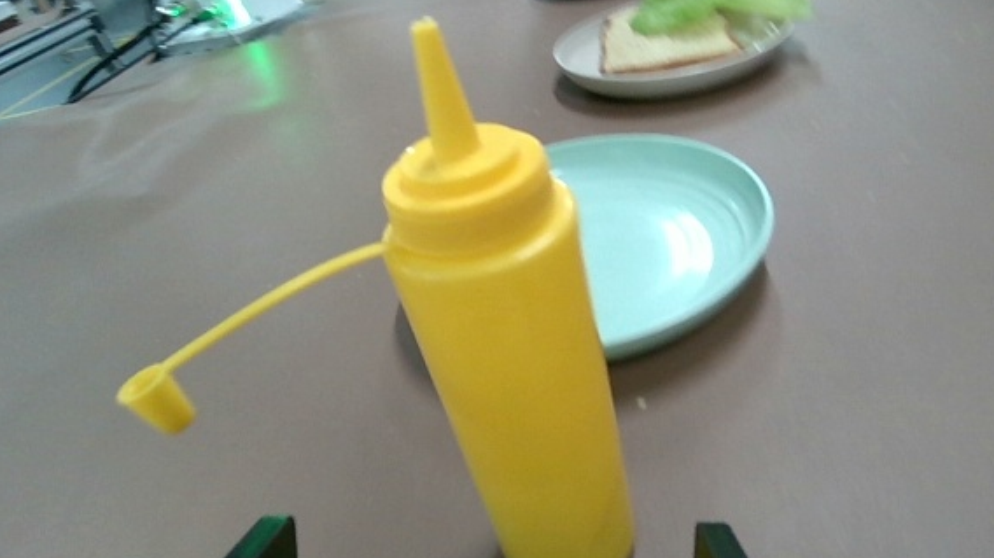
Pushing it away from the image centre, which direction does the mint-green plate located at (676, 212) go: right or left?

right

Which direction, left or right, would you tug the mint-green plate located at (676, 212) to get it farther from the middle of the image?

right

